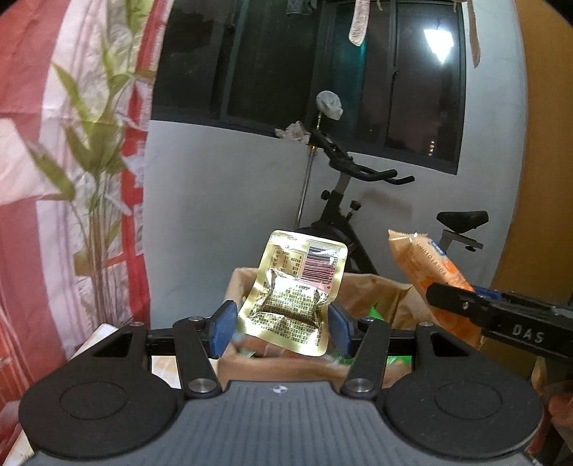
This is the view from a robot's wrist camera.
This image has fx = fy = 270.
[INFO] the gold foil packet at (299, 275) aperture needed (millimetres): 48
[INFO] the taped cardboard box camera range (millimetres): 412
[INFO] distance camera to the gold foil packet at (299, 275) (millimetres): 158
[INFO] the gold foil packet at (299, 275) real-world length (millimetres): 68
